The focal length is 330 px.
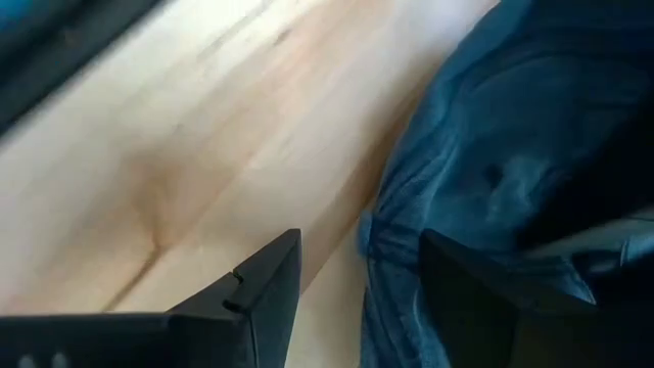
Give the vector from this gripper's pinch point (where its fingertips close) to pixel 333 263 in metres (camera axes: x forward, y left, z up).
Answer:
(0.013, 0.010, -0.010)

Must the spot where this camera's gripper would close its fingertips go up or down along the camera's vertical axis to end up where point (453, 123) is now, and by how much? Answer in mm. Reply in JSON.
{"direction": "up", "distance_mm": 42}

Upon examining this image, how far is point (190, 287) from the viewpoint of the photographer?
0.341 ft

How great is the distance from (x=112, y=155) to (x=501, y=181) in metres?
0.133

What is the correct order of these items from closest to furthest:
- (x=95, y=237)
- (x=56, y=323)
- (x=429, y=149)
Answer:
(x=56, y=323), (x=95, y=237), (x=429, y=149)

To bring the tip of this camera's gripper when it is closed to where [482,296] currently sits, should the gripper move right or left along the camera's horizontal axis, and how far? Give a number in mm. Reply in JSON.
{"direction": "right", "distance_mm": 21}

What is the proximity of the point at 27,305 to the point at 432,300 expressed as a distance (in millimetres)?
111

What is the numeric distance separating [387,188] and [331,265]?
0.114ft

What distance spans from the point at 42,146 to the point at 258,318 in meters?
0.081

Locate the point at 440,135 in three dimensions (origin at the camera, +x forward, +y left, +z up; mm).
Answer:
(121, -40, 18)

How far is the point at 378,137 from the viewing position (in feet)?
0.430

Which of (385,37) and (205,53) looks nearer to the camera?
(205,53)

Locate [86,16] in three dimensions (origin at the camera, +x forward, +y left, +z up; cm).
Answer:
(9.5, 7.1, 4.9)

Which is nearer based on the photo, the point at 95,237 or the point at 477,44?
the point at 95,237

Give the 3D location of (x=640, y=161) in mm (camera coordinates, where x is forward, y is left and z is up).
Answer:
(105, -99, 8)

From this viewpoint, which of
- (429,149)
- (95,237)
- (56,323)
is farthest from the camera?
(429,149)

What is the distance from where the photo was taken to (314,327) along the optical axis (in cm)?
11.9

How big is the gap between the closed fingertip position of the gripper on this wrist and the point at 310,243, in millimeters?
21

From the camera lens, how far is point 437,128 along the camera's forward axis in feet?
0.396

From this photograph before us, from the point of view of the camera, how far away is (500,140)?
12.9 centimetres

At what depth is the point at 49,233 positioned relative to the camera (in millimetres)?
91

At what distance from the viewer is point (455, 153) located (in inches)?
4.99

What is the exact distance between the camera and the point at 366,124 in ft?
0.423

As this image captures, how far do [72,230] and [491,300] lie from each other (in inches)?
4.30

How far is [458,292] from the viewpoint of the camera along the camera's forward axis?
0.256 feet

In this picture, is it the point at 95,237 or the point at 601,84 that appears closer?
the point at 95,237

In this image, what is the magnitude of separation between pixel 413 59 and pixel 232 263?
0.351ft
